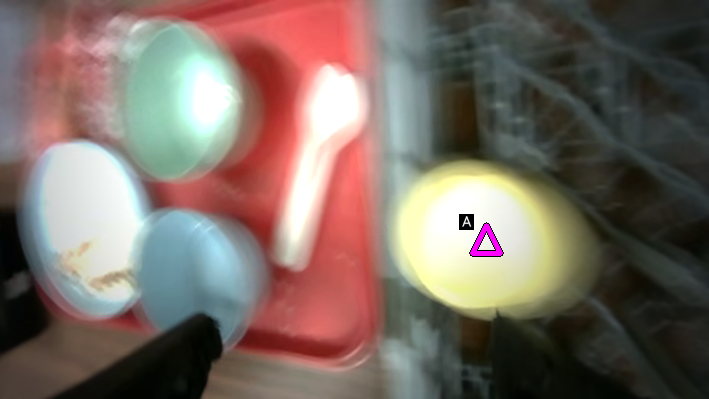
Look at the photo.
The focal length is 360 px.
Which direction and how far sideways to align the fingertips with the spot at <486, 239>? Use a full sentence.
The left/right gap between the gripper fingers and the spot at <486, 239> measures 5.2 cm right.
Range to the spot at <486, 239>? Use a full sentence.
The distance between the lens and the spot at <486, 239> is 13.7 cm.
